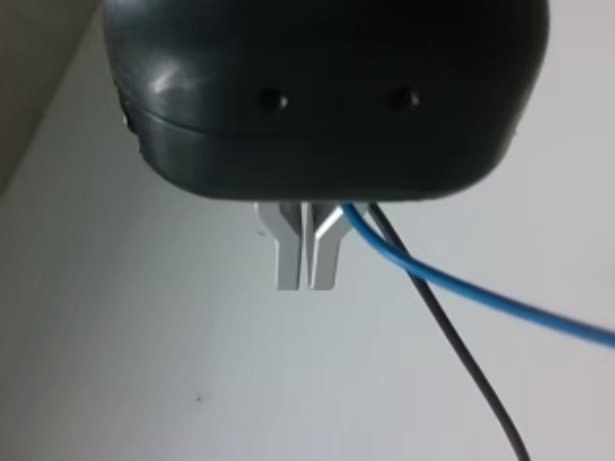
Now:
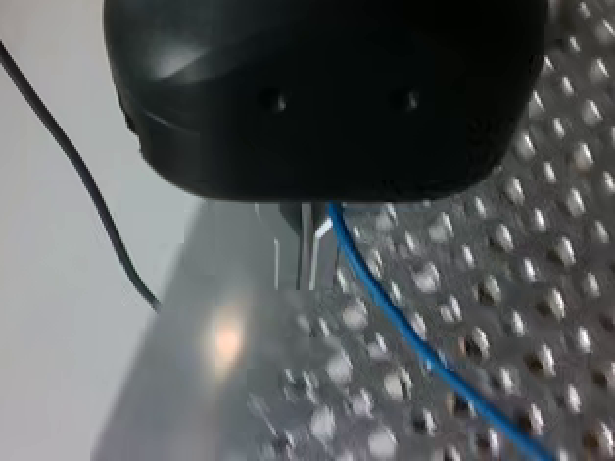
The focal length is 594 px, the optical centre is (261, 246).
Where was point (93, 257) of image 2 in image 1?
out of view
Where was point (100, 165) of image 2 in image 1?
out of view
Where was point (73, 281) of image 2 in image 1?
out of view
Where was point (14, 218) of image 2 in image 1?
out of view
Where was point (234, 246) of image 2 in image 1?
out of view
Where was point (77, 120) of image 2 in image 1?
out of view
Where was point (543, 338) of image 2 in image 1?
out of view
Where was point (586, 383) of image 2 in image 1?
out of view
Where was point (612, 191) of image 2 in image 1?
out of view
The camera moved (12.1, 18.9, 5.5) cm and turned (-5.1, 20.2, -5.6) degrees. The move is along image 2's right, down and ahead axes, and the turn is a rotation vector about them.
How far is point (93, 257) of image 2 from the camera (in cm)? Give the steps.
Match in image 1: out of view, so can't triangulate
Estimated depth: about 24.9 cm
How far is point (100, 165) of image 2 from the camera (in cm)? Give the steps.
Match in image 1: out of view, so can't triangulate
Estimated depth: about 26.6 cm
